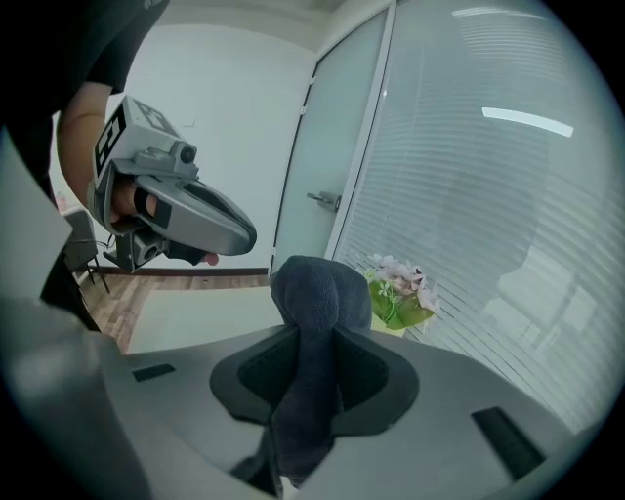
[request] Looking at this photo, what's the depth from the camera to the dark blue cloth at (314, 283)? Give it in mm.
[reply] Around 108 mm.
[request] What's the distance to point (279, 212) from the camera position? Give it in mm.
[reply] It's roughly 1400 mm from the lens.
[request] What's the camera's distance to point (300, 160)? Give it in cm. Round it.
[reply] It's roughly 102 cm from the lens.
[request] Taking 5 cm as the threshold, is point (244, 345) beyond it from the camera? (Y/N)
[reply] Y
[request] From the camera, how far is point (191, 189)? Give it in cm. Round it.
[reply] That's 12 cm.
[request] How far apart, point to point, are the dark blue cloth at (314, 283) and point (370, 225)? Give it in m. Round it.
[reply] Approximately 0.43 m.
